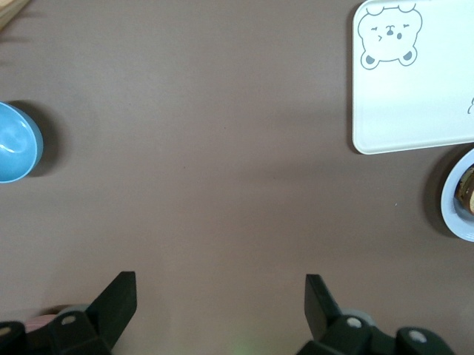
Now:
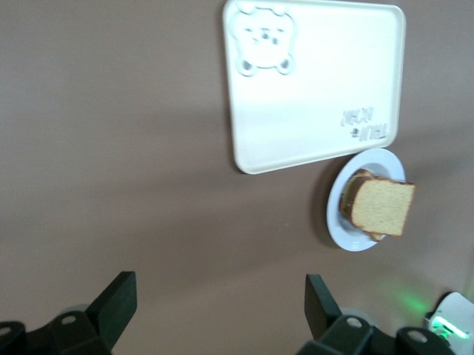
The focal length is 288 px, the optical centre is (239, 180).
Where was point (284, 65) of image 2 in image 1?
[407, 57]
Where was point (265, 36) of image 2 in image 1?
[390, 32]
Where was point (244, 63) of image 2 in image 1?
[368, 58]
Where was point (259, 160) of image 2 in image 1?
[375, 142]
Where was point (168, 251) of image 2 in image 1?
[290, 211]
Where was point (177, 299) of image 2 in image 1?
[293, 251]
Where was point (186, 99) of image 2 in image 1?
[316, 90]
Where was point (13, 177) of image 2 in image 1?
[197, 145]
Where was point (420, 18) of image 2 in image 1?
out of view
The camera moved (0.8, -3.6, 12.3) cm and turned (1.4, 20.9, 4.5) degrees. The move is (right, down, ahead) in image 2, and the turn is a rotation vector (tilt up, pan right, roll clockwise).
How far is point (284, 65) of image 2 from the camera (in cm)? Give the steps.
Match in image 1: (407, 57)
Lens distortion: small
With the camera's turn undone = (407, 57) rotated by (-1.4, -20.9, -4.5) degrees = (277, 72)
Disparity in x = 277 - 284 = -7 px, too small to triangulate
Depth by eye ≈ 46.8 cm
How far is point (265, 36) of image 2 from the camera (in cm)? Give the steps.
Match in image 1: (390, 32)
Lens distortion: small
With the camera's turn undone = (390, 32) rotated by (-1.4, -20.9, -4.5) degrees = (262, 49)
Disparity in y = 49 - 36 = 13 px
Pixels from centre = 49 - 180 = -131 px
Depth = (focal length × move down - pixels from centre × move ahead) / disparity = (288 × (-3.6) - (-131) × 12.3) / 13 = (-1036.8 - (-1611.3)) / 13 = 574.5 / 13 = 44.2 cm
